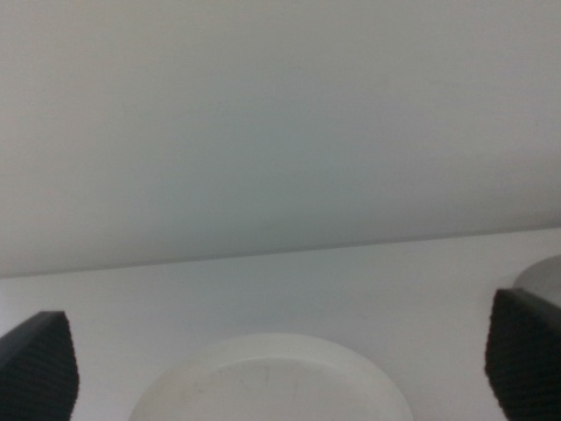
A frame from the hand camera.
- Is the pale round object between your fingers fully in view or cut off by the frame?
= Cut off by the frame
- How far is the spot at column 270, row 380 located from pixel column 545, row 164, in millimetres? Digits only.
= 457
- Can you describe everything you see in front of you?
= I see a pale surface with a plain, light grey-white background behind it. A white round object sits at the bottom centre, and part of a grey rounded object shows at the right edge. My two dark gripper fingers are visible at the left and right sides.
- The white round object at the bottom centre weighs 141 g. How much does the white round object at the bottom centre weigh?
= It weighs 141 g.
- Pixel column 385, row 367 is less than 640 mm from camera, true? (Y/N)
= Y
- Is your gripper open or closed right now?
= Open
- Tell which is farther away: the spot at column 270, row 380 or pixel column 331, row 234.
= pixel column 331, row 234
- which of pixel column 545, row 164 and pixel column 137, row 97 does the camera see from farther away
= pixel column 545, row 164
